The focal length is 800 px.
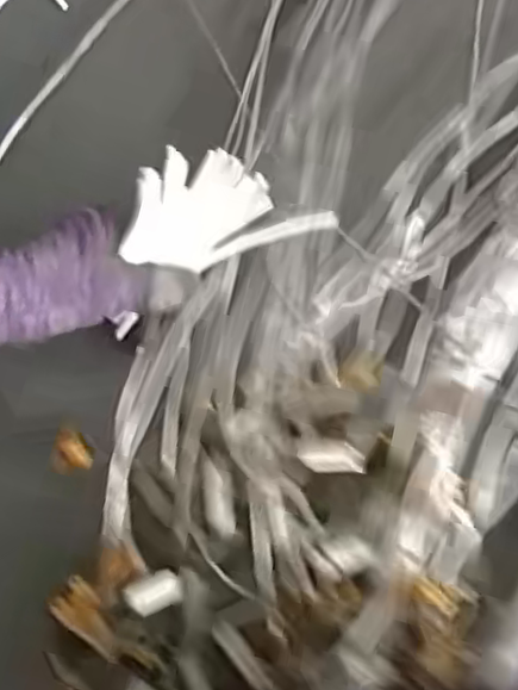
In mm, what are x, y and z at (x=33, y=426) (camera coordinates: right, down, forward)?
(-142, 48, 505)

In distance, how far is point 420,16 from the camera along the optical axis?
58.1 cm

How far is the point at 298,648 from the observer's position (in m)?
0.410

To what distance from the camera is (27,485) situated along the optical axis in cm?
49.9

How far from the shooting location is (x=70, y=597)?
446 mm

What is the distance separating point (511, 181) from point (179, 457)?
0.276m

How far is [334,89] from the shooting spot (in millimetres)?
530

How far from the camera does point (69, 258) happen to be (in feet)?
1.352

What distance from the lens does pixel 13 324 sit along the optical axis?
41.3 cm

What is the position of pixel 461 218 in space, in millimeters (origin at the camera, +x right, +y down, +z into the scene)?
(128, -83, 515)

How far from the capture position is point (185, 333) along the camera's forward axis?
0.445 metres

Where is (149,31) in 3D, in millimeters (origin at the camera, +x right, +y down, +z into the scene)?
(-78, -224, 541)

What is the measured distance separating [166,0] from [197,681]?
0.428 meters

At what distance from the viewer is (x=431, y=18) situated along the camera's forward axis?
0.580 meters
